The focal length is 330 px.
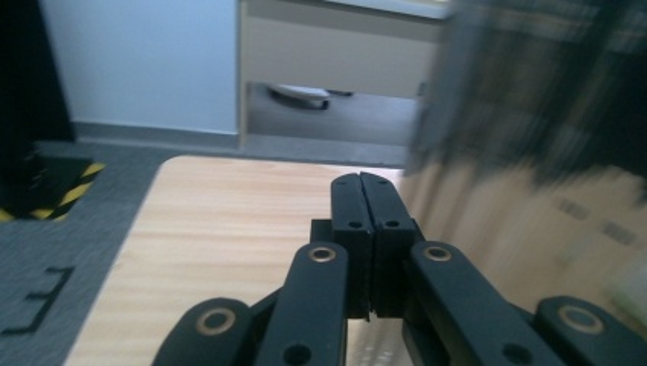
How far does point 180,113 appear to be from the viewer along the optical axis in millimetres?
1407

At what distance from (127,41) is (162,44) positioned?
124 millimetres

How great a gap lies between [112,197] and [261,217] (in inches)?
41.75

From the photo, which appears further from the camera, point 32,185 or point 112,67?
point 112,67

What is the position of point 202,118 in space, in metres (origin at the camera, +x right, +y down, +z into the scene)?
(-0.522, -0.278, 1.430)

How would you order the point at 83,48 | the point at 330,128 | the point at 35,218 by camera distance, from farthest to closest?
the point at 330,128 → the point at 83,48 → the point at 35,218

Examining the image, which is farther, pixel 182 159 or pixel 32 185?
pixel 32 185

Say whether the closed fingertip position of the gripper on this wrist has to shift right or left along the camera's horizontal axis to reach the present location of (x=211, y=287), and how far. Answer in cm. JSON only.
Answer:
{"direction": "left", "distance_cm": 10.1}

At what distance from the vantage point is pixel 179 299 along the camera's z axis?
0.829 ft

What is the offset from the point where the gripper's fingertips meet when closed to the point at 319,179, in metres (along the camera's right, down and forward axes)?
(-0.014, -0.010, 0.304)

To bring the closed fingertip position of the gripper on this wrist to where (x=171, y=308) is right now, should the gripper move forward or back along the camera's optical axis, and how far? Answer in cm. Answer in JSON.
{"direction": "forward", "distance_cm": 13.3}

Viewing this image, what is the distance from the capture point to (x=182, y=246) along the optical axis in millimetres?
295

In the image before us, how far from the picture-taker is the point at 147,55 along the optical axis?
125.4 cm

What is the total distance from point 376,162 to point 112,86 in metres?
1.172

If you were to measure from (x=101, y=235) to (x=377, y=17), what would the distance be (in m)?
1.235

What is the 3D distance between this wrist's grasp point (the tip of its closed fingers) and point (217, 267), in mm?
209

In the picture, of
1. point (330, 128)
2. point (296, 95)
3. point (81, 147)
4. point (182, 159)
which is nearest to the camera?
point (182, 159)

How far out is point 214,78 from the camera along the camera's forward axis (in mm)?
1333

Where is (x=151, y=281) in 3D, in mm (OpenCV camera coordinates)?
(-136, 79, 262)

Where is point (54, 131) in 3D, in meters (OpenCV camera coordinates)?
(-0.932, -0.175, 1.137)

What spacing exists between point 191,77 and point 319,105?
0.867 meters

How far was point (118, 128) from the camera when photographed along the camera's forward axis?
1.407 metres

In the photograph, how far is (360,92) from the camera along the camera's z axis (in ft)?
4.798

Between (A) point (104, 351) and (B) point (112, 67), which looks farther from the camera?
(B) point (112, 67)

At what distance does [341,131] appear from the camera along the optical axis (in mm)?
1801

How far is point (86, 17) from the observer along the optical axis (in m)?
1.158

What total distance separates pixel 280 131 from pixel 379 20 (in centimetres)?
71.3
